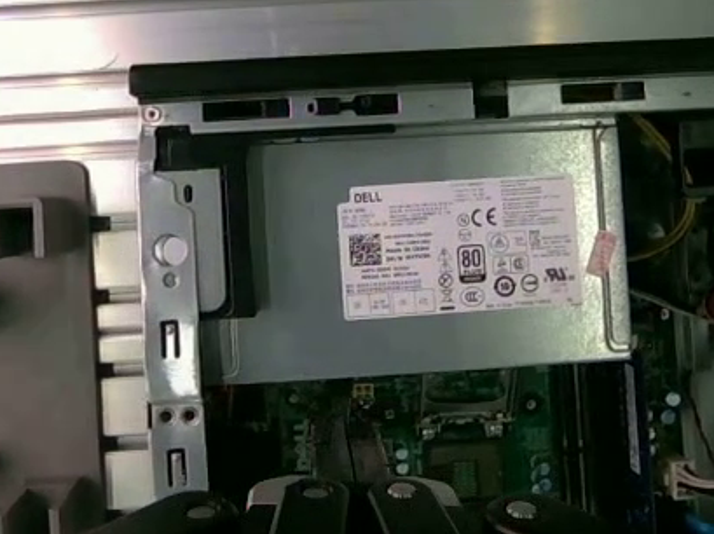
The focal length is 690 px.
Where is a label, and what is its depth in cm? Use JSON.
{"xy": [486, 243], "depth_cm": 22.3}
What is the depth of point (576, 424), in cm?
35.9
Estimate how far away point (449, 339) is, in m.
0.222
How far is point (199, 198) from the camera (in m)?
0.209
